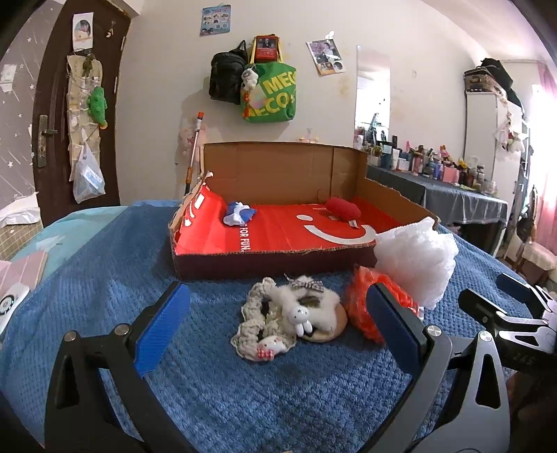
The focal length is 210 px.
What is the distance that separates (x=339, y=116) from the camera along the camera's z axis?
1.31 meters

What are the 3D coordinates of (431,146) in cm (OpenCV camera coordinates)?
(136.2, -66.7, 143.4)

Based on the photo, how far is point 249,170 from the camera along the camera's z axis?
0.44 m

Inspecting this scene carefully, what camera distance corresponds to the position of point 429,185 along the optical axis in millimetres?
877

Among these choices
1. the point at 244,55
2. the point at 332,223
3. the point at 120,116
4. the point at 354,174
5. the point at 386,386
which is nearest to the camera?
the point at 386,386

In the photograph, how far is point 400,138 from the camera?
139.8cm

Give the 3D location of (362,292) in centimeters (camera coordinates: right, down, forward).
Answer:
(7.0, 5.7, 15.8)

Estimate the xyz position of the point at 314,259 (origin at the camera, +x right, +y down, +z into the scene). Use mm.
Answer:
(42, 40, 230)

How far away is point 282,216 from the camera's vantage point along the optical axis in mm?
413

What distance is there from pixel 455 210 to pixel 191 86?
5.822ft

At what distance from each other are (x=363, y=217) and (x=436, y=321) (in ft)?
0.95

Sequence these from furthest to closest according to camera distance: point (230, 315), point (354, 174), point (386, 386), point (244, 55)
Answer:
point (244, 55) > point (354, 174) > point (230, 315) > point (386, 386)

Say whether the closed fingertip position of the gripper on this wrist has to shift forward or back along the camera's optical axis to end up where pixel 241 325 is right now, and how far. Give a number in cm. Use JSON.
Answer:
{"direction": "forward", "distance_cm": 2.4}

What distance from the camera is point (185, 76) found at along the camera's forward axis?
1.10 metres

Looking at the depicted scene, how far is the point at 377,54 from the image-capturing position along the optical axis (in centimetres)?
112.4

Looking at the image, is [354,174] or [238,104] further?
[238,104]

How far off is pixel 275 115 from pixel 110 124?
1185 mm

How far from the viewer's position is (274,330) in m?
0.15

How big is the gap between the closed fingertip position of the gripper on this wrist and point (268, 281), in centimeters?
6.8

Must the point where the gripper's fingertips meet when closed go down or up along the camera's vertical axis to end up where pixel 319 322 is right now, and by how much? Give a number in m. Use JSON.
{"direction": "down", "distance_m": 0.046}

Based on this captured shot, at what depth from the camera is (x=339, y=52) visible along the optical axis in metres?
1.12

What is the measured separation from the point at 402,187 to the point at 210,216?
3.394 feet

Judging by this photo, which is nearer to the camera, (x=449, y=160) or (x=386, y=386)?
(x=386, y=386)

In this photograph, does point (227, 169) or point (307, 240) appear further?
point (227, 169)

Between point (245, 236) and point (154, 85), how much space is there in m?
1.46

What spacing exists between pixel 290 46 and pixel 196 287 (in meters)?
1.53

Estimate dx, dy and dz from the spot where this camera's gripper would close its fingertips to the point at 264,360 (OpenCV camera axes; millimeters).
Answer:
(-8, 67, 6)
